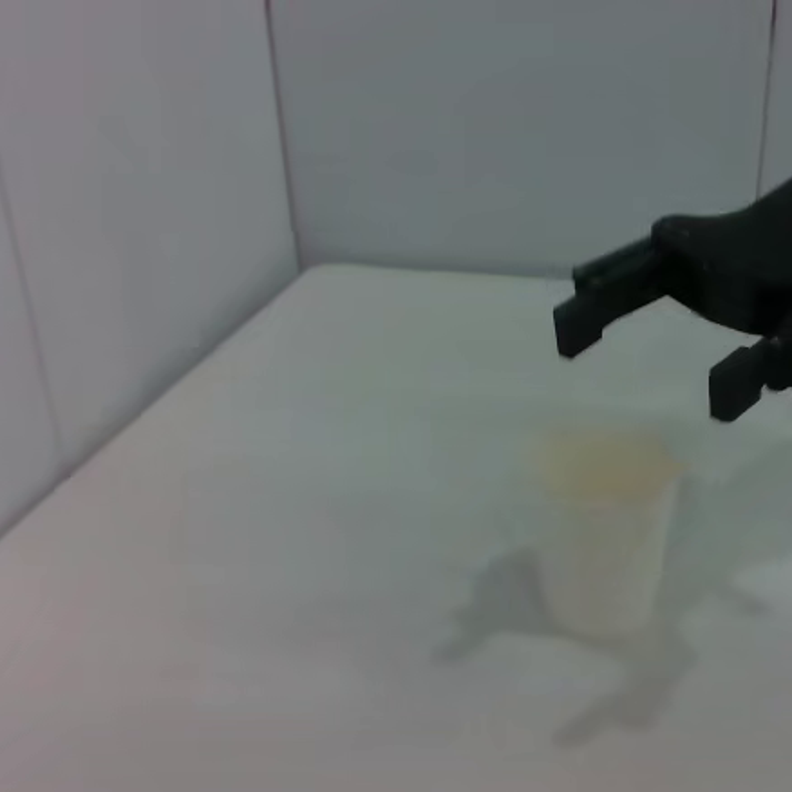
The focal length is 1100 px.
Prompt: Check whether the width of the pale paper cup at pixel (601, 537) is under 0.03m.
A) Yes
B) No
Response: B)

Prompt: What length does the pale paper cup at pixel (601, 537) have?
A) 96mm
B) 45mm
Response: A)

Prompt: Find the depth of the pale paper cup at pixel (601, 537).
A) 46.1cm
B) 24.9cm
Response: A)

